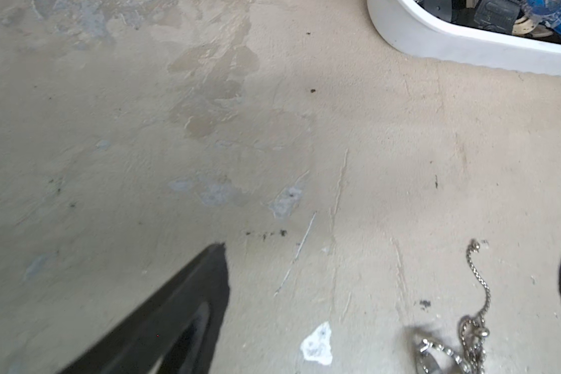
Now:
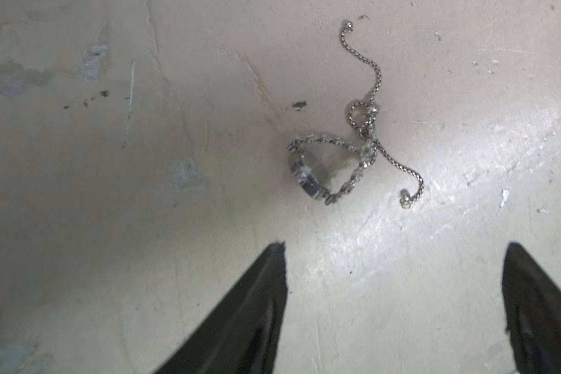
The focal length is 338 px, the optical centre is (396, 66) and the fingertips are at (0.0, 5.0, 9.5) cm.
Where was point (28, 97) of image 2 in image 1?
[223, 212]
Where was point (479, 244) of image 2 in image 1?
out of view
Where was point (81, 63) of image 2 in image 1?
[277, 199]
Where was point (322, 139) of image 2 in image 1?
[436, 346]
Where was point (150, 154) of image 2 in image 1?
[296, 307]
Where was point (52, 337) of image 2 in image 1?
out of view
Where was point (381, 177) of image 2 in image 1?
out of view
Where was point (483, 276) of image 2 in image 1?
out of view
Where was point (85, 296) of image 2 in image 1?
out of view
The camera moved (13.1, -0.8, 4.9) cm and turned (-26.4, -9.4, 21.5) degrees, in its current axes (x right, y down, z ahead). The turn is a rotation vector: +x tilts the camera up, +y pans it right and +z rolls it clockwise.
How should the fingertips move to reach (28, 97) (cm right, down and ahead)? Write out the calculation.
In image 1: (223, 212)
Lens distortion: small
Without the rotation = (223, 212) rotated by (26.4, 9.4, -21.5) degrees = (329, 82)
Disparity in x = 329 − 28 = 301 px
Pixels from centre = 329 − 396 = -67 px
Depth = (focal length × move right − pixels from centre × move ahead) ÷ disparity = (338 × 13.1 − (-67) × 4.9) ÷ 301 = (4427.8 − (-328.3)) ÷ 301 = 4756.1 ÷ 301 = 15.8 cm
Right of the camera = (x − centre x) × depth ÷ focal length = (28 − 396) × 15.8 ÷ 338 = -17.2 cm
Down from the camera = (y − centre y) × depth ÷ focal length = (97 − 66) × 15.8 ÷ 338 = 1.4 cm
Offset = (right, down, depth) − fingertips = (-17.2, 1.4, 15.8) − (0.0, 5.0, 9.5) = (-17.2, -3.6, 6.3) cm
Between the fingers? no
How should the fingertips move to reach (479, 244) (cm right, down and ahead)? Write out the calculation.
In image 1: out of view, so can't triangulate
Depth by eye ≈ 18.6 cm
Right of the camera ≈ 4.6 cm
Down from the camera ≈ 9.2 cm
Offset = (right, down, depth) − fingertips = (4.6, 9.2, 18.6) − (0.0, 5.0, 9.5) = (4.6, 4.2, 9.1) cm
Between the fingers? no
